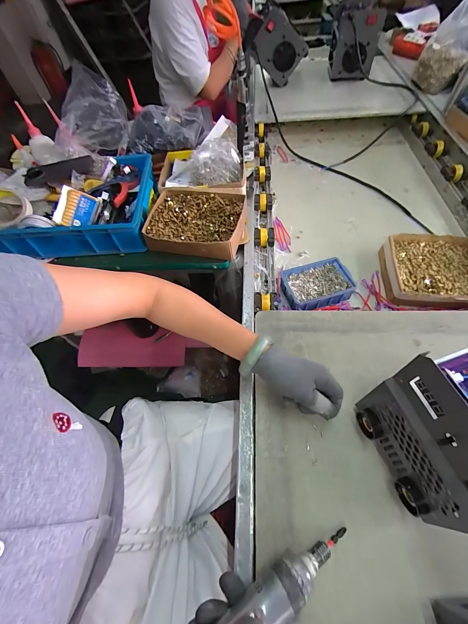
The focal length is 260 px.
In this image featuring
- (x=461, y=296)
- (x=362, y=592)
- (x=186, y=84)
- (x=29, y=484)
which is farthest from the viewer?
(x=186, y=84)

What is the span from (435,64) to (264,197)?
0.82 m

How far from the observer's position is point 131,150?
77.5 cm

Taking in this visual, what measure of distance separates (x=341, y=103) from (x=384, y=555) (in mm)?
1273

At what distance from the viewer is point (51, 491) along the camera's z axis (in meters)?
0.21

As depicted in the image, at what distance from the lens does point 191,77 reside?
3.554ft

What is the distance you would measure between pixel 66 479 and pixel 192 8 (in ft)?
5.49

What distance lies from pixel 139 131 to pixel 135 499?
2.980 ft

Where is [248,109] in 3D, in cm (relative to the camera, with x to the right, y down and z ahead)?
(5.0, -68.8, 89.2)

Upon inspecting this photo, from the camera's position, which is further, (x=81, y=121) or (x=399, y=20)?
(x=399, y=20)

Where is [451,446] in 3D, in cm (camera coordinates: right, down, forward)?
(20.2, 12.5, 24.3)

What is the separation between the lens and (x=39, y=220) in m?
0.56

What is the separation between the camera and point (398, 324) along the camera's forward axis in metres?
0.48

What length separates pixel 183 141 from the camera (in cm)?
74.7

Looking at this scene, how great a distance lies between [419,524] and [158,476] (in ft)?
1.15

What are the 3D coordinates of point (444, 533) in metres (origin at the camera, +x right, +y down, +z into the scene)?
(0.261, 0.275, 0.323)

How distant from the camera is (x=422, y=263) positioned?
1.994ft

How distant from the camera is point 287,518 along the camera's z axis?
33.8cm

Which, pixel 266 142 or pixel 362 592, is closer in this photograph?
pixel 362 592

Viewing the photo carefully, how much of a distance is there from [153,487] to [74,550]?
17.7 cm

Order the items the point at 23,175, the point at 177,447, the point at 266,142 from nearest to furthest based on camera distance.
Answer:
the point at 177,447
the point at 23,175
the point at 266,142

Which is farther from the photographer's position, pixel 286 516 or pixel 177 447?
pixel 177 447

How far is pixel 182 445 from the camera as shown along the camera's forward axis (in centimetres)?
46.8
